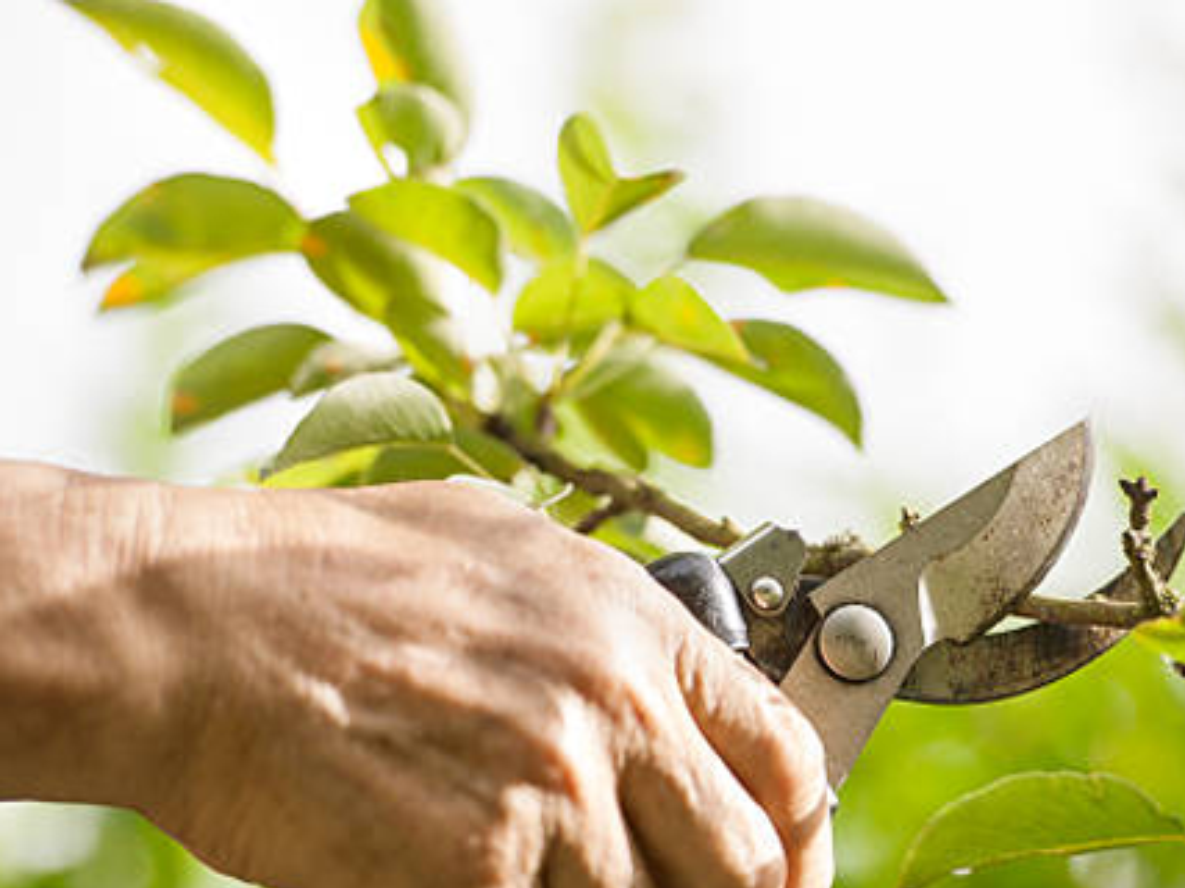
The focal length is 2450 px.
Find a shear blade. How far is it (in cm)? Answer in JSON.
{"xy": [944, 584], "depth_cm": 48.6}
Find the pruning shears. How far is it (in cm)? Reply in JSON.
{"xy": [831, 672], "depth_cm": 49.1}
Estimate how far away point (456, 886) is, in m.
0.413
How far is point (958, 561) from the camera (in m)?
0.485
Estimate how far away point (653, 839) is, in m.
0.434
